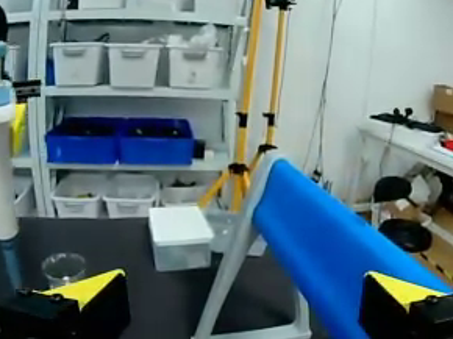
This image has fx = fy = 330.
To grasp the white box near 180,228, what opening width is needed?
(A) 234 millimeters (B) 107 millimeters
B
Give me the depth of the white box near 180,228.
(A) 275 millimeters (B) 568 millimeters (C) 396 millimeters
B
